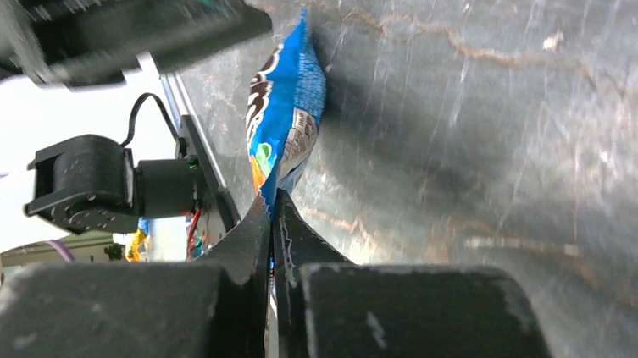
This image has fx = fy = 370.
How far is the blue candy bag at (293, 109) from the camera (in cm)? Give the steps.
True size ≈ 3.3 cm
Opposite edges: (248, 103), (321, 114)
Apparent size = √((321 − 248)² + (114 − 103)²) = 74 px
Distance = focal length × true size ÷ apparent size = 370 × 3.3 ÷ 74 = 16.5 cm
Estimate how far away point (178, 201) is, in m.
0.37
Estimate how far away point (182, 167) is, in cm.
37.8
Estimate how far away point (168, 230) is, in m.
0.60
